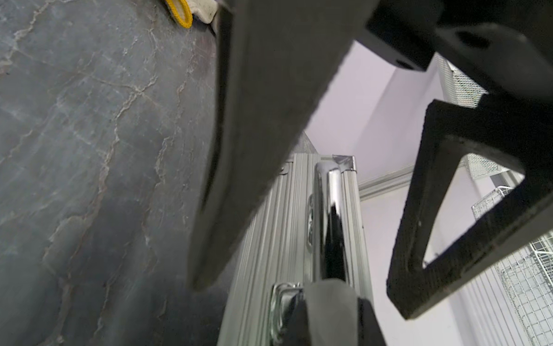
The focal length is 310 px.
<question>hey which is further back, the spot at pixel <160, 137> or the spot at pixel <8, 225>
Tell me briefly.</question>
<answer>It's the spot at pixel <160, 137>.</answer>
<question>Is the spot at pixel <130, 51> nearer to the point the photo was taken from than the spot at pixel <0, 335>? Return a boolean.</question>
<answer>False</answer>
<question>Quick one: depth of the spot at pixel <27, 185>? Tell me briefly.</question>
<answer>18.4 centimeters.</answer>
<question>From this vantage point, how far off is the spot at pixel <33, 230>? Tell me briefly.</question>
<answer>18.1 centimeters, roughly.</answer>
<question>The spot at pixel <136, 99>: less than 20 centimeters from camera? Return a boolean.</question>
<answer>False</answer>
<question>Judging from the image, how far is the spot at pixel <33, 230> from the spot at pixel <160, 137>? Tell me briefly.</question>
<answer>Roughly 11.1 centimeters in a straight line.</answer>
